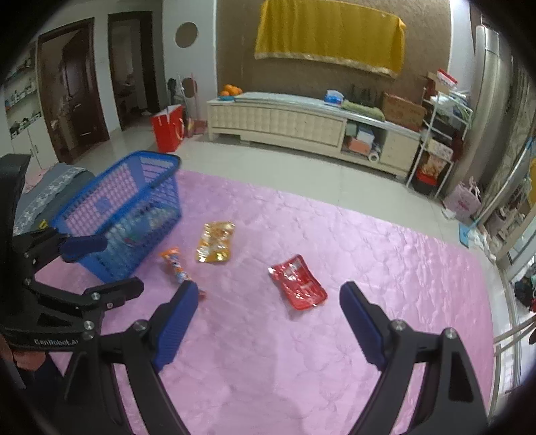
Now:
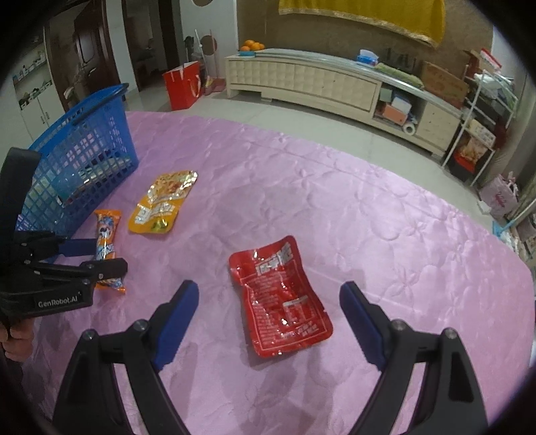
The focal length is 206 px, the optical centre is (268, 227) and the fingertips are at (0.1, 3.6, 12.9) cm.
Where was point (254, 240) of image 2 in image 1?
[279, 259]
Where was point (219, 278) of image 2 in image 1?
[265, 280]
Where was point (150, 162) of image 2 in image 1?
[192, 213]
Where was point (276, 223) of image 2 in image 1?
[288, 249]
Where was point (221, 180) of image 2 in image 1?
[250, 226]
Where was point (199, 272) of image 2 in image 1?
[253, 279]
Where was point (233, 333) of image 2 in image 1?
[279, 306]
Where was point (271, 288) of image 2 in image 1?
[293, 281]
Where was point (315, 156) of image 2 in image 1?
[303, 207]
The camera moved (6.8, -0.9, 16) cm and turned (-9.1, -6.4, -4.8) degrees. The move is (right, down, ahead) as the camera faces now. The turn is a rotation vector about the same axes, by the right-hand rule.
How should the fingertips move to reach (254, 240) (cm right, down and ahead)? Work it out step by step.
In image 1: (279, 259)
Lens distortion: small
With the camera's turn undone = (279, 259) rotated by (9.1, 6.4, 4.8) degrees = (301, 228)
Parallax in x = 301 - 254 = 47 px
Pixels from centre = 301 - 268 = 33 px
Depth = (focal length × move right - pixels from centre × move ahead) / parallax = (206 × 6.8 - 33 × 16) / 47 = (1400.8 - 528) / 47 = 872.8 / 47 = 18.6 cm
Right of the camera = (x - centre x) × depth / focal length = (254 - 268) × 18.6 / 206 = -1.3 cm
Down from the camera = (y - centre y) × depth / focal length = (240 - 227) × 18.6 / 206 = 1.2 cm
From the fingertips = (right, down, depth) - fingertips = (-1.3, 1.2, 18.6) - (0.1, 3.6, 12.9) = (-1.4, -2.4, 5.7) cm
Is that point where the fingertips would close? no
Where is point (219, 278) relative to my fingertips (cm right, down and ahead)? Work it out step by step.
In image 1: (265, 280)
Lens distortion: small
With the camera's turn undone = (265, 280) rotated by (9.1, 6.4, 4.8) degrees = (285, 247)
Parallax in x = 285 - 219 = 66 px
Pixels from centre = 285 - 268 = 17 px
Depth = (focal length × move right - pixels from centre × move ahead) / parallax = (206 × 6.8 - 17 × 16) / 66 = (1400.8 - 272) / 66 = 1128.8 / 66 = 17.1 cm
Right of the camera ≈ -4.3 cm
Down from the camera ≈ 4.4 cm
From the fingertips = (right, down, depth) - fingertips = (-4.3, 4.4, 17.1) - (0.1, 3.6, 12.9) = (-4.4, 0.8, 4.2) cm
Is that point where the fingertips would close? no
